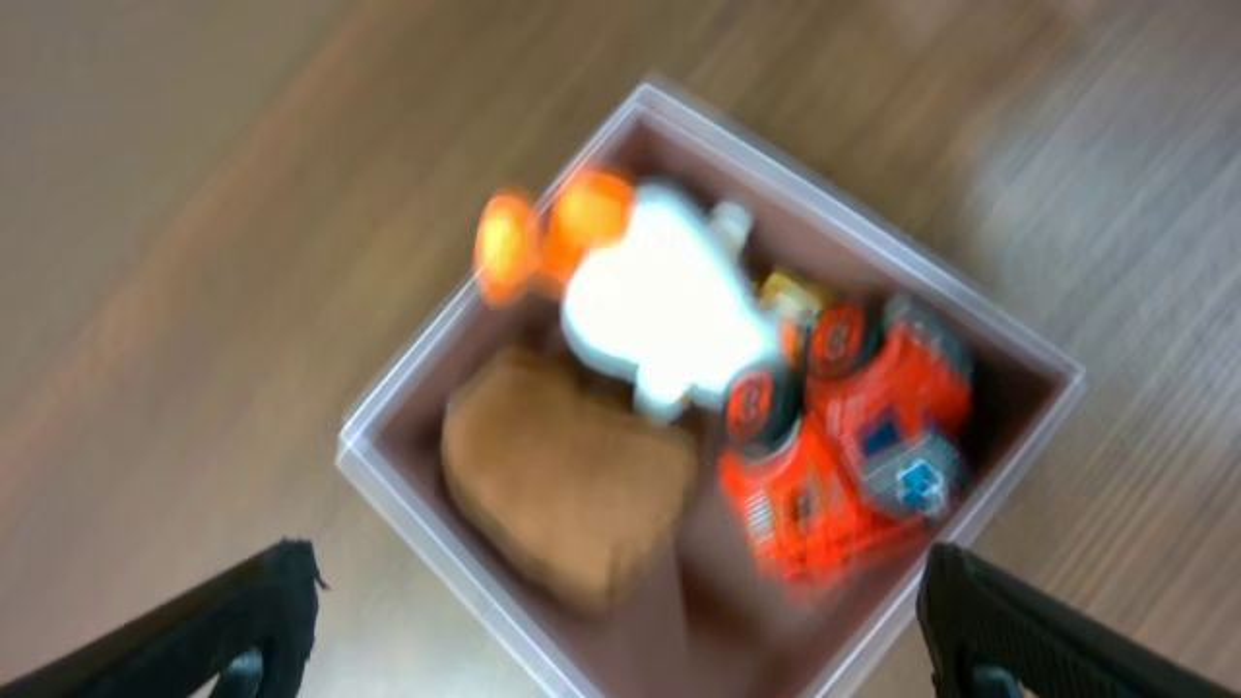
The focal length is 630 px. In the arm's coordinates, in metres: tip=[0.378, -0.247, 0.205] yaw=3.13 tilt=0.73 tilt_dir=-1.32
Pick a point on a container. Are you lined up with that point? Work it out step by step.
Container: at (708, 636)
Going straight down, the gripper lands at: (722, 529)
Offset right in the picture ≈ -0.007 m
Offset up in the picture ≈ -0.047 m
Picture right, in the arm's axes = (cos(yaw), sin(yaw)) = (cos(3.13), sin(3.13)) = (-1.000, 0.012)
Picture up, in the arm's axes = (-sin(yaw), cos(yaw)) = (-0.012, -1.000)
Move = offset right * picture right + offset up * picture up = -0.007 * (-1.000, 0.012) + (-0.047) * (-0.012, -1.000) = (0.008, 0.047) m
New position = tip + move = (0.378, -0.247) + (0.008, 0.047) = (0.386, -0.200) m
Length of the move = sqrt(0.008^2 + 0.047^2) = 0.048 m
Lined up (within 0.02 m)? 0.048 >= 0.02, so no
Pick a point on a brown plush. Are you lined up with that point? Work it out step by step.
Brown plush: at (571, 475)
Going straight down, the gripper lands at: (722, 529)
Offset right in the picture ≈ -0.051 m
Offset up in the picture ≈ 0.022 m
Picture right, in the arm's axes = (cos(yaw), sin(yaw)) = (cos(3.13), sin(3.13)) = (-1.000, 0.012)
Picture up, in the arm's axes = (-sin(yaw), cos(yaw)) = (-0.012, -1.000)
Move = offset right * picture right + offset up * picture up = -0.051 * (-1.000, 0.012) + 0.022 * (-0.012, -1.000) = (0.051, -0.023) m
New position = tip + move = (0.378, -0.247) + (0.051, -0.023) = (0.429, -0.270) m
Length of the move = sqrt(0.051^2 + (-0.023)^2) = 0.056 m
Lined up (within 0.02 m)? 0.056 >= 0.02, so no
